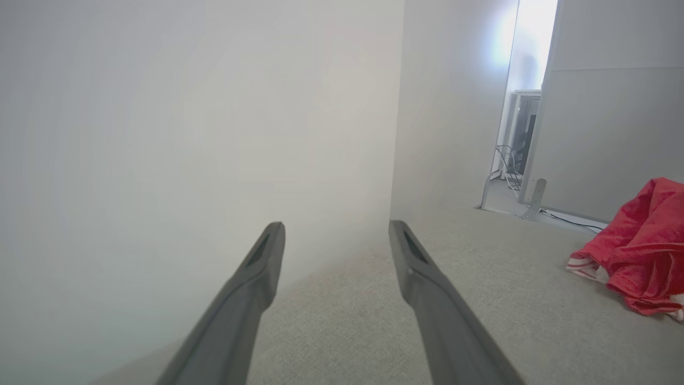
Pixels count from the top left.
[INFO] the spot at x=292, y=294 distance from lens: 32.5 centimeters
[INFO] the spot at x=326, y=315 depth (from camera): 28.6 centimeters
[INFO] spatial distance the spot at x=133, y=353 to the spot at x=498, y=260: 53.3 centimeters
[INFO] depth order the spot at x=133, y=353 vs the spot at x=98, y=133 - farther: the spot at x=133, y=353
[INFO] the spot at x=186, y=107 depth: 33.6 centimeters
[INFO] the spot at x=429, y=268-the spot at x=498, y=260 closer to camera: the spot at x=429, y=268
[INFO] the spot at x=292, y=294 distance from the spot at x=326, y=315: 6.0 centimeters
